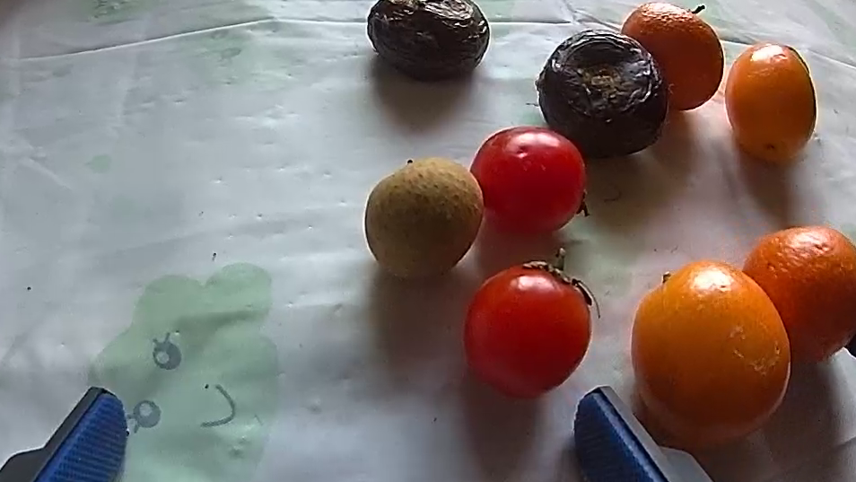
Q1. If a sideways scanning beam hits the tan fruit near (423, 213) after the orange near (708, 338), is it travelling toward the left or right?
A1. Left

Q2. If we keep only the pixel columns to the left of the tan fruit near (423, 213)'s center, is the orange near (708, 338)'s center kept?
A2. No

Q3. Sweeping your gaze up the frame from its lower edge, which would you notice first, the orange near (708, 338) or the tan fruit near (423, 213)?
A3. The orange

